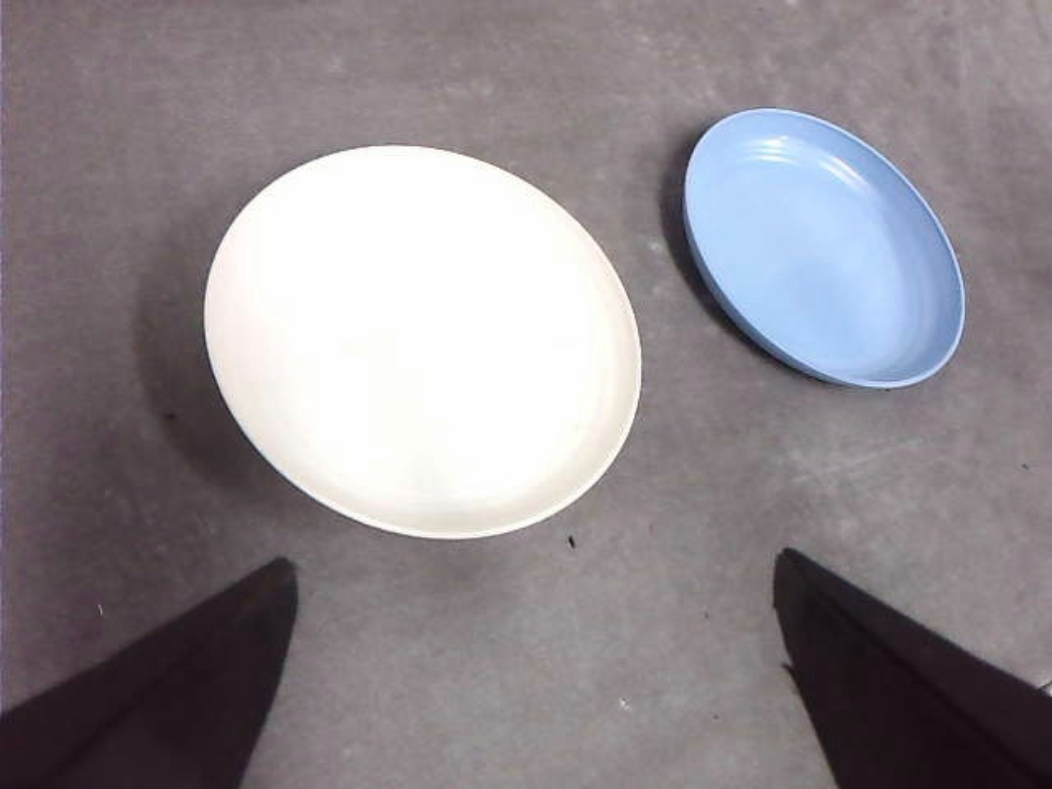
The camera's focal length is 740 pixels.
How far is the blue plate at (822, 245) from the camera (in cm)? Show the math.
Real span ≈ 20.2 cm
Edge pixels: (703, 133), (939, 369)
Span in the image = √((939 − 703)² + (369 − 133)²) = 334 px
Distance = focal length × real span / span in the image = 740 × 20.2 / 334 = 44.8 cm
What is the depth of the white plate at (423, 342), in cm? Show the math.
Real span ≈ 20.2 cm
Edge pixels: (206, 342), (638, 342)
Span in the image = 638 − 206 = 432 px
Distance = focal length × real span / span in the image = 740 × 20.2 / 432 = 34.6 cm
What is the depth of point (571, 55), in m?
0.487
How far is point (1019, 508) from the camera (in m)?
0.458
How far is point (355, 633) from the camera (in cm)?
30.4
